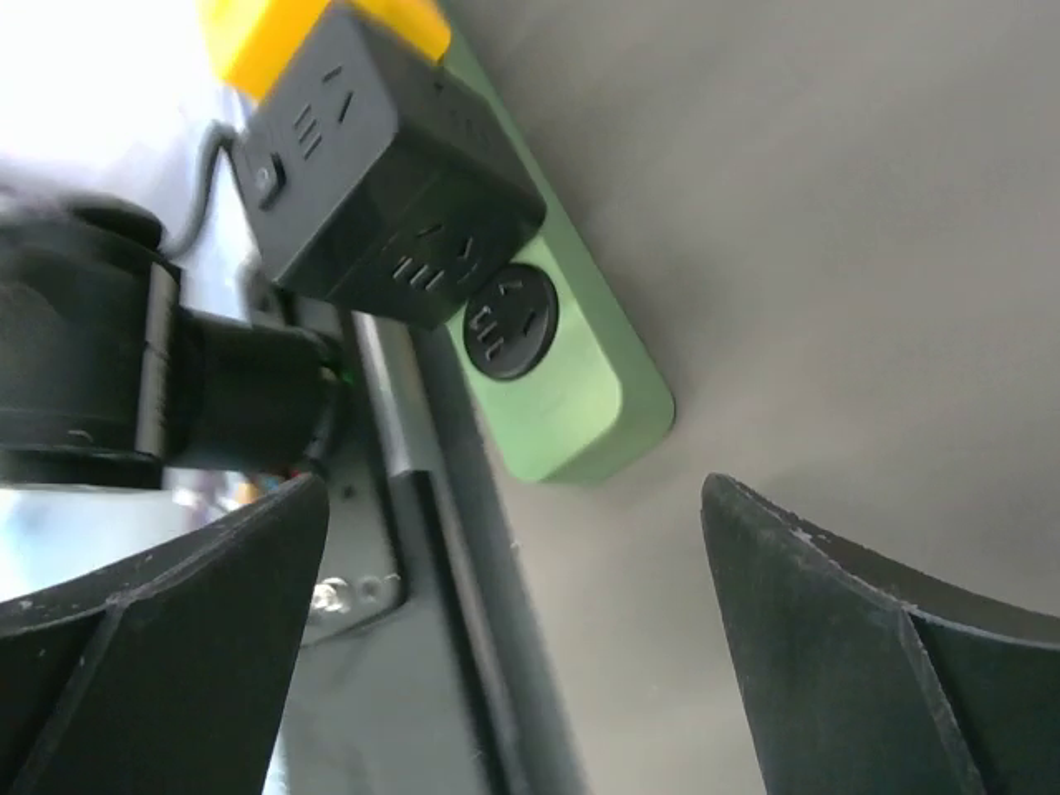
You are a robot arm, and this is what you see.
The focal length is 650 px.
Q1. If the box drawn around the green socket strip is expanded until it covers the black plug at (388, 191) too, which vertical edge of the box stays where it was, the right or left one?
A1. Right

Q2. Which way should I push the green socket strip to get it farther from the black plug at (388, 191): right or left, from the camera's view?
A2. Right

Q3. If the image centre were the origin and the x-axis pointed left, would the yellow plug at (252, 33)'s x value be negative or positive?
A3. Positive

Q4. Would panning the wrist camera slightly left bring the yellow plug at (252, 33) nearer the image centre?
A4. Yes

